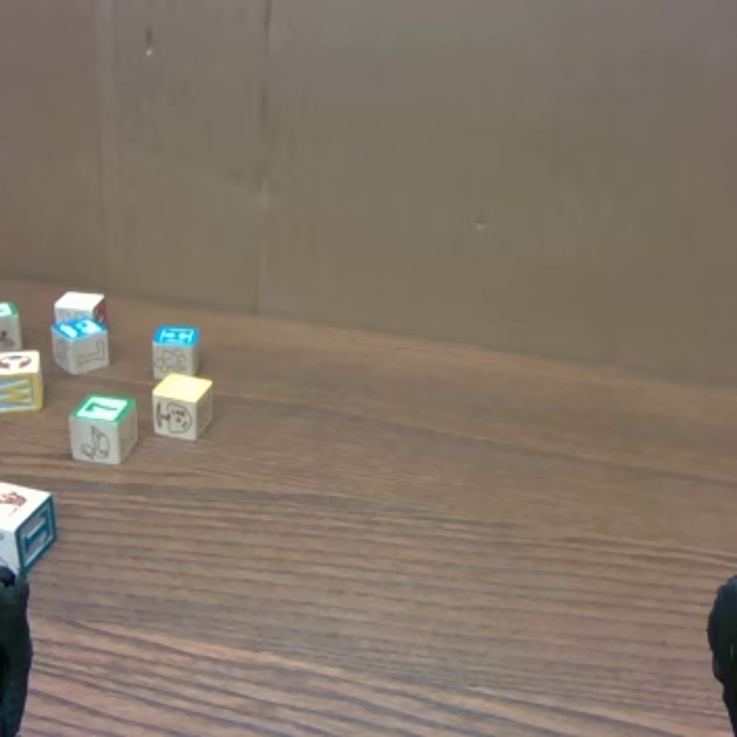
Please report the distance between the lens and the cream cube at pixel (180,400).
0.432 m.
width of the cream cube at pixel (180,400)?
0.037 m.
